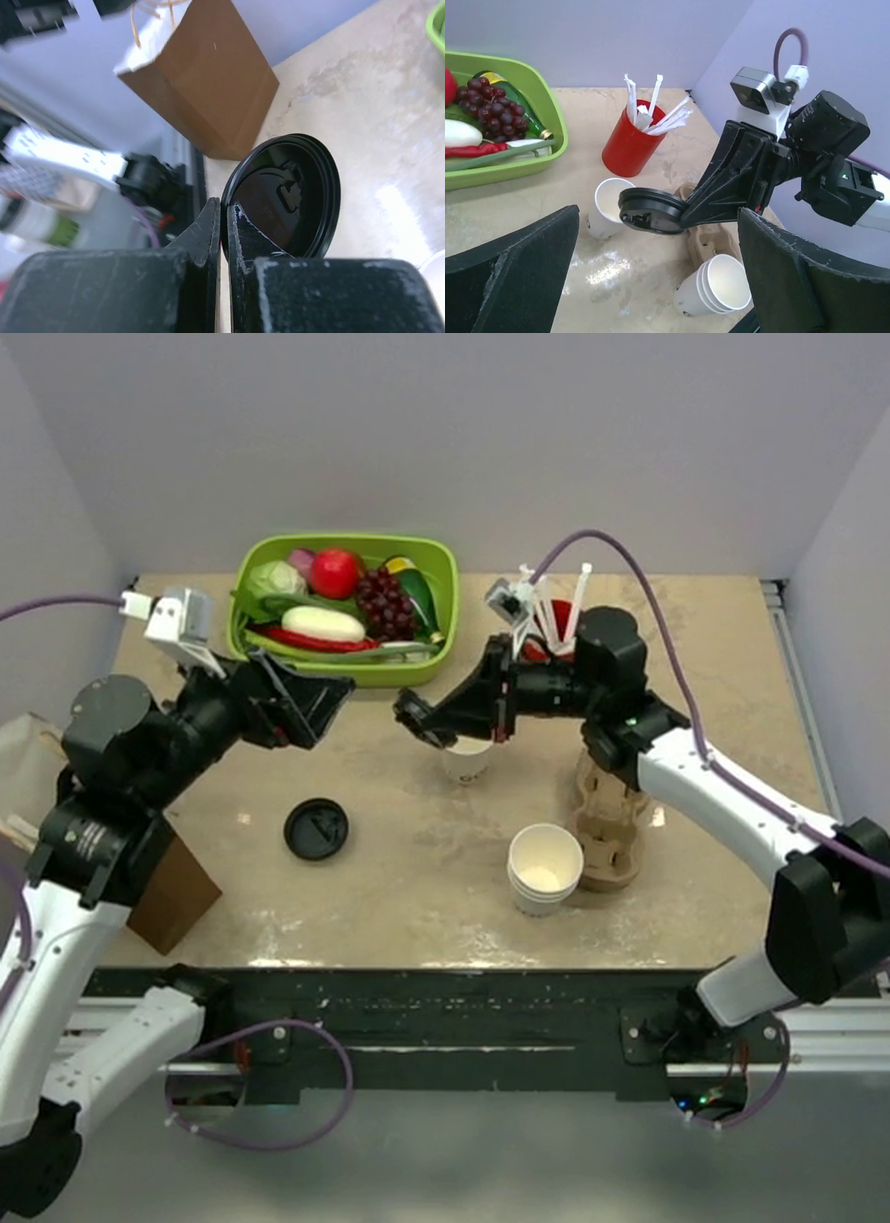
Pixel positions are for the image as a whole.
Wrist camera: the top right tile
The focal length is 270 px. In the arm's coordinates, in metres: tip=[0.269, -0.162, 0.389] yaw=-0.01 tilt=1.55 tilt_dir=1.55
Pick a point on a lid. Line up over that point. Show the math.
Lid: at (649, 212)
Where the gripper would land: (551, 331)
Gap right in the picture ≈ 0.039 m
Gap up in the picture ≈ 0.071 m
Picture right, in the arm's axes = (cos(yaw), sin(yaw)) = (cos(-0.01), sin(-0.01)) = (1.000, -0.010)
Picture up, in the arm's axes = (-sin(yaw), cos(yaw)) = (0.010, 1.000)
Move = gap right × picture right + gap up × picture up = 0.039 × (1.000, -0.010) + 0.071 × (0.010, 1.000) = (0.040, 0.071) m
Goal = tip + move = (0.269, -0.162) + (0.040, 0.071) = (0.309, -0.091) m
Distance to move = √(0.040² + 0.071²) = 0.081 m
Lined up already (within 0.02 m)? 0.081 ≥ 0.02, so no
